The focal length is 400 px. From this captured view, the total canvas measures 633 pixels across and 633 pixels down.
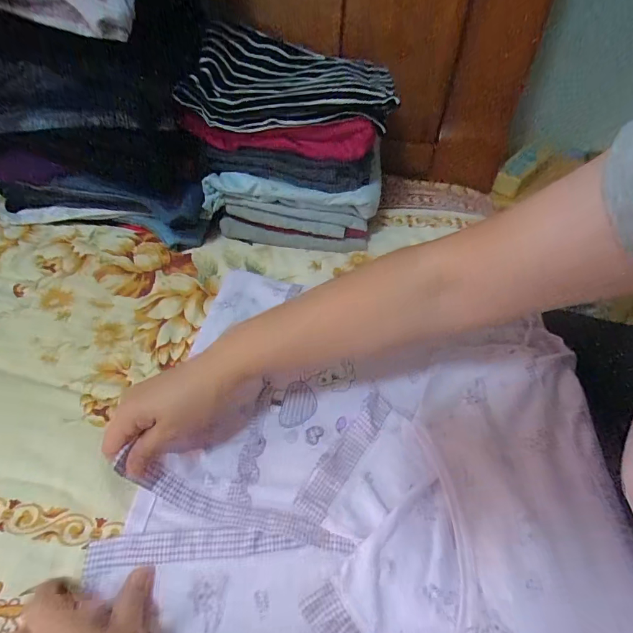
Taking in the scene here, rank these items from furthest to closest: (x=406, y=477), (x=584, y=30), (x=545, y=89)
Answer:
(x=545, y=89)
(x=584, y=30)
(x=406, y=477)

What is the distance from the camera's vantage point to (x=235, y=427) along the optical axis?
398 mm

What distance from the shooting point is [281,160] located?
1.717 ft

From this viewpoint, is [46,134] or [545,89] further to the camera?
[545,89]

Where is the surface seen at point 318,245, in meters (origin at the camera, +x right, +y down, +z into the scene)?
(0.003, -0.104, 0.585)

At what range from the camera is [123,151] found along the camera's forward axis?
1.682 feet

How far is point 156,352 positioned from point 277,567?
0.271 metres

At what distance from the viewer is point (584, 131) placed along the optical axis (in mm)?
789

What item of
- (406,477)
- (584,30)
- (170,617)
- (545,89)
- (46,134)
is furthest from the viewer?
(545,89)

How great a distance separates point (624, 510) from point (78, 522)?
0.469 meters

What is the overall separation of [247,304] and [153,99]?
0.260m

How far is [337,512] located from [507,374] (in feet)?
0.762

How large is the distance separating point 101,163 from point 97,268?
0.136 metres

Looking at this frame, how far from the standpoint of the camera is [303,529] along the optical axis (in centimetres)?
32.6

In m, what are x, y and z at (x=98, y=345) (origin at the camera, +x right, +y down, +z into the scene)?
(-0.253, 0.033, 0.461)

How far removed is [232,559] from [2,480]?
223mm

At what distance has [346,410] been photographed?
0.411 metres

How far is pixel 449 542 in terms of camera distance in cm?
31.9

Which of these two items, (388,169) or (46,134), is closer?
(46,134)

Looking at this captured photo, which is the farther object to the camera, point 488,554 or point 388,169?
point 388,169

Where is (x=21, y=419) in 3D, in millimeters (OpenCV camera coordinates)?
(-294, 103, 397)

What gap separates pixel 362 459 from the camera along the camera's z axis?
37.1 centimetres

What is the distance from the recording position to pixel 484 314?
12.36 inches
